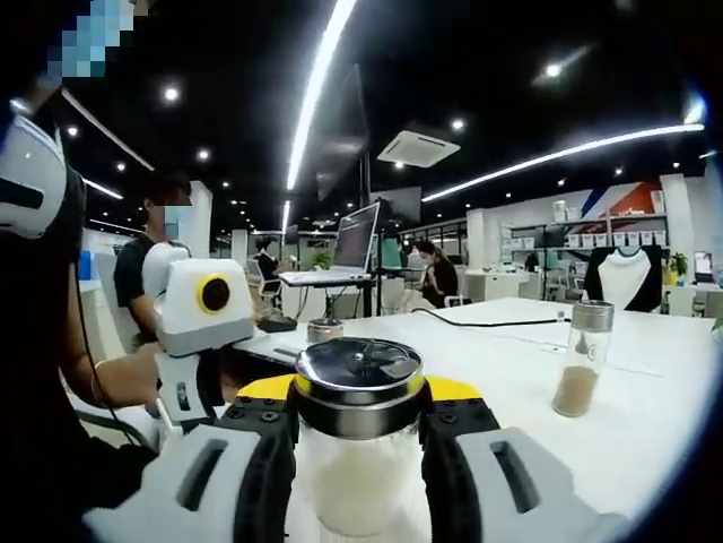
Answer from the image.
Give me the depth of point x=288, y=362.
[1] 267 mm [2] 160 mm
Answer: [2] 160 mm
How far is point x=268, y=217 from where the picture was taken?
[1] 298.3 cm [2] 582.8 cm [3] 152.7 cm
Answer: [2] 582.8 cm
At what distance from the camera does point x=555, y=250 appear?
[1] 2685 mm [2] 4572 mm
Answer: [1] 2685 mm
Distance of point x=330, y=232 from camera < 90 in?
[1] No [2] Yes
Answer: [1] No
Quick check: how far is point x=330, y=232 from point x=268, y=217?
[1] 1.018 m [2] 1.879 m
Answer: [2] 1.879 m
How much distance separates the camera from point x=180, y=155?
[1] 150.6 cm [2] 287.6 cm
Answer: [2] 287.6 cm
